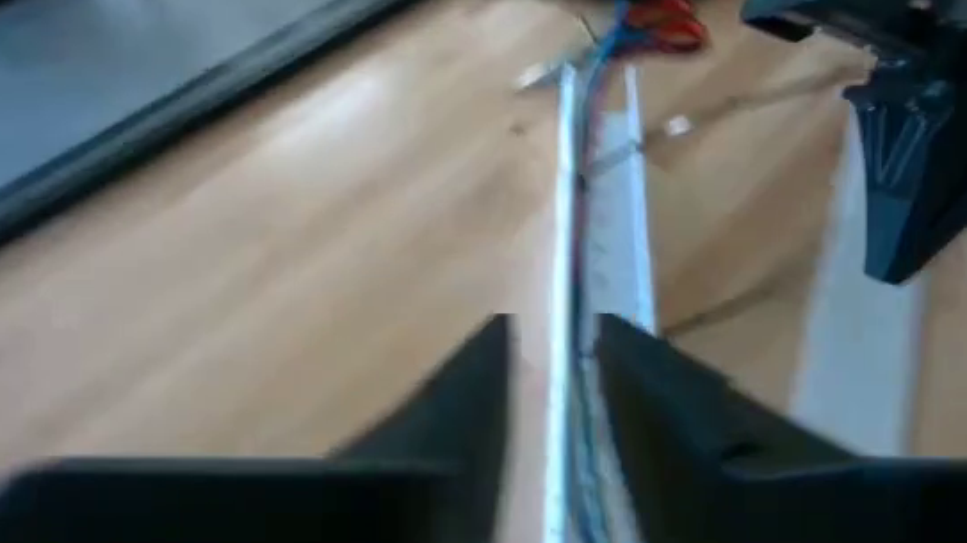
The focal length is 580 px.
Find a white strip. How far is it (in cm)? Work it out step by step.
Pixel: (868, 314)
Edge pixels: (816, 280), (925, 292)
Span in the image = √((925 - 816)² + (292 - 280)²) = 110 px
Physical span ≈ 6.5 cm
Distance = focal length · physical span / span in the image = 580 · 6.5 / 110 = 34.3 cm
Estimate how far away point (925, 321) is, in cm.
34.7
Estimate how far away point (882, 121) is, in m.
0.220
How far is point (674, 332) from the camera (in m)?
0.357
